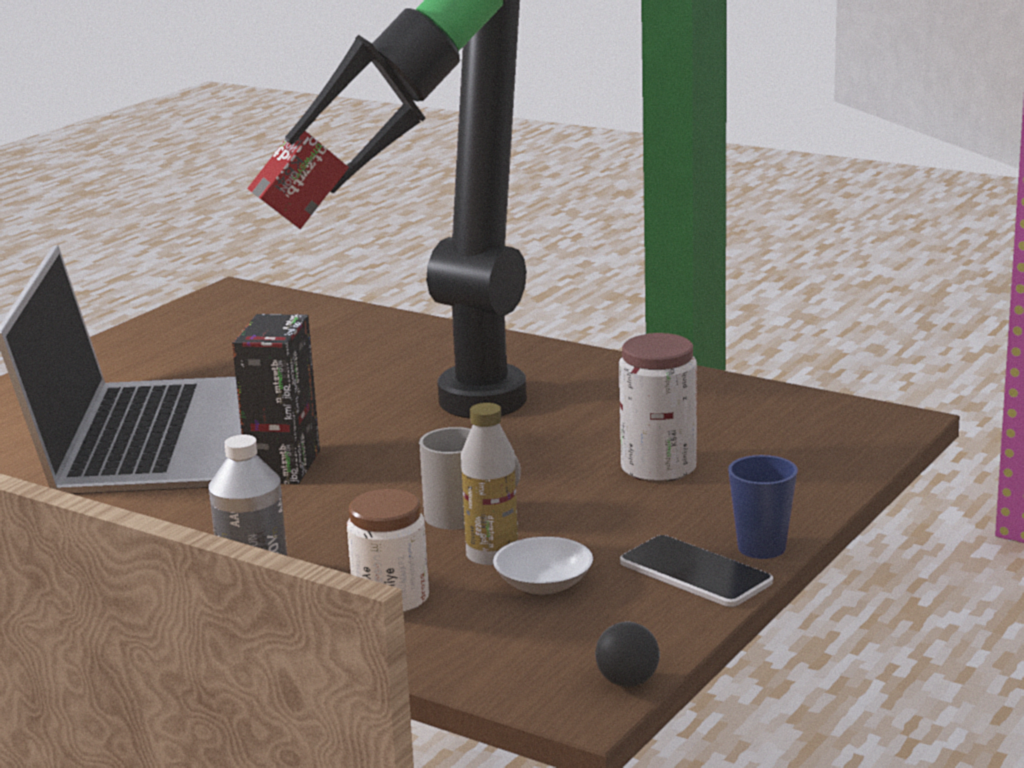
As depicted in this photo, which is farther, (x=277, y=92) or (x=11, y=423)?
(x=277, y=92)

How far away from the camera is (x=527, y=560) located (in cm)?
183.9

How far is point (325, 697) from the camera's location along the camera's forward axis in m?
1.261

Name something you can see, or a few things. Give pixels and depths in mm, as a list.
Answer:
- cup (762, 503): 1812 mm
- jar (658, 407): 1978 mm

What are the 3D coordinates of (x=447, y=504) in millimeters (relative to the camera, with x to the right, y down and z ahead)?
(-67, 125, 1922)

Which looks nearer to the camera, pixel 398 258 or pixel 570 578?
pixel 570 578

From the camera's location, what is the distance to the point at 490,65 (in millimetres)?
2101

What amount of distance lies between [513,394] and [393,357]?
257 millimetres

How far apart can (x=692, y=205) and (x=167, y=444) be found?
1806mm

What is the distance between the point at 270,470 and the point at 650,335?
0.462 m

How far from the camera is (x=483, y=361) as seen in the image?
2.195 meters

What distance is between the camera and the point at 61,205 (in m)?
6.279

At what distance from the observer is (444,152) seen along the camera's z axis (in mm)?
6726

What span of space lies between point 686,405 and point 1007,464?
6.143 ft

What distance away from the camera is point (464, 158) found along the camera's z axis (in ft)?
6.998

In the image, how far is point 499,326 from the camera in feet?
7.188

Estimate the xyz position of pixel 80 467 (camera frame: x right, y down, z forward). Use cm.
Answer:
(-48.6, 9.4, 208.5)

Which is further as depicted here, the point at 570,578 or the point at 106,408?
the point at 106,408
